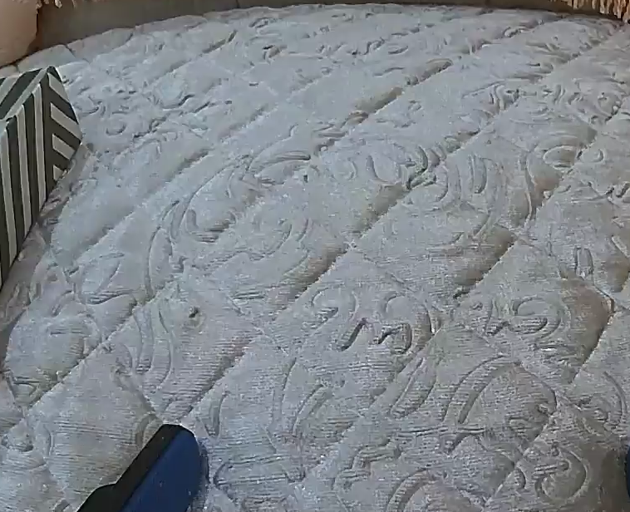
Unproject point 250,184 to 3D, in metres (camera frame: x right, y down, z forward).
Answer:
(-0.021, -0.023, 0.161)

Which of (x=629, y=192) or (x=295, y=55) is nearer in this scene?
(x=629, y=192)

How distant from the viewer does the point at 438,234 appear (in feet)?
0.456

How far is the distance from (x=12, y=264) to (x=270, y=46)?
0.144 metres

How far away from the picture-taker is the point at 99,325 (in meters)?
0.134

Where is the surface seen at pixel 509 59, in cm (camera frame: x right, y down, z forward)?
(8.2, -8.8, 20.1)

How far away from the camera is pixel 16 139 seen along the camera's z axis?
153 mm

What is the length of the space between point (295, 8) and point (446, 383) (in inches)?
8.56

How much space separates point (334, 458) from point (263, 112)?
12.8cm

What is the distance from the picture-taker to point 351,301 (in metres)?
0.129

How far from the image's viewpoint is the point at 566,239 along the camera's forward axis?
0.133 metres

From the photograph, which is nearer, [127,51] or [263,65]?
[263,65]

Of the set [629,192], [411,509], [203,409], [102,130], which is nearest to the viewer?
[411,509]

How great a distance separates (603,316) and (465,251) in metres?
0.041

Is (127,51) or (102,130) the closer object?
(102,130)

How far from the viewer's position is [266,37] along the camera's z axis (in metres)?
0.229

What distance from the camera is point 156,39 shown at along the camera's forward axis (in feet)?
0.810

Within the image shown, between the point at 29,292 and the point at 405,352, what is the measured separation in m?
0.117

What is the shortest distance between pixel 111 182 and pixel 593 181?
6.45 inches

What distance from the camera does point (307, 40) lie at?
0.222 meters

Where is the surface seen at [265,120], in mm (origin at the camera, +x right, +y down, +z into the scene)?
(-19, -49, 182)

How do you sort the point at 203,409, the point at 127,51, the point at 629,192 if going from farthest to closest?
the point at 127,51 > the point at 629,192 > the point at 203,409

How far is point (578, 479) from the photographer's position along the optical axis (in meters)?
0.091
